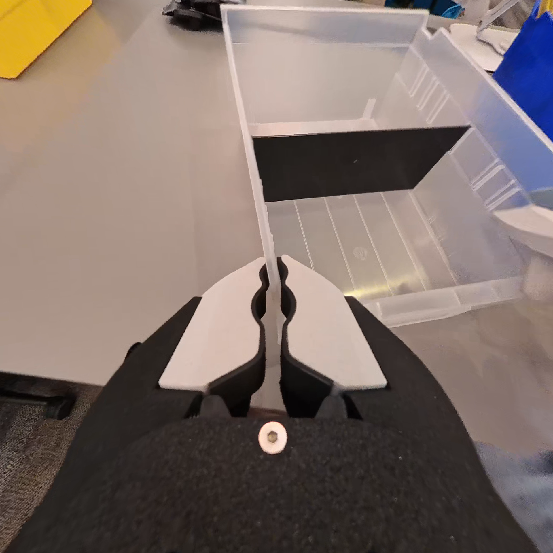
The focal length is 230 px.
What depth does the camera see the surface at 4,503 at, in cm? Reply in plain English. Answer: The surface at 4,503 is at a depth of 63.3 centimeters.
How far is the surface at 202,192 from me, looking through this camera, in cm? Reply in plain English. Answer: The camera is separated from the surface at 202,192 by 25.2 centimeters.
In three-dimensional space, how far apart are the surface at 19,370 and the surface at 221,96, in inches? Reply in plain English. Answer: distance from the surface at 19,370 to the surface at 221,96 is roughly 14.6 inches
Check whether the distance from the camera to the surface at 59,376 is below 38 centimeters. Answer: Yes
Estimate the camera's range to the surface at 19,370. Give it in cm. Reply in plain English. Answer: Measured from the camera, the surface at 19,370 is 17.2 centimeters away.
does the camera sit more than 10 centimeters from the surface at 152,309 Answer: Yes
